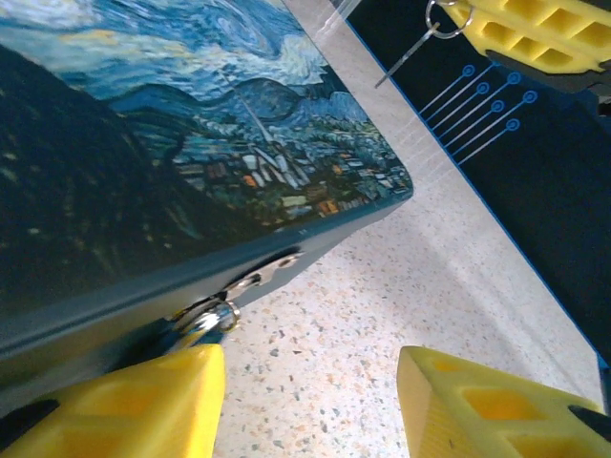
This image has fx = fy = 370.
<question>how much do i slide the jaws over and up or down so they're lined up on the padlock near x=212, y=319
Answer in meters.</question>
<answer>0.022 left, then 0.017 up</answer>
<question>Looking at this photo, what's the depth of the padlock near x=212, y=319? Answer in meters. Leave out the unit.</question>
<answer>0.083</answer>
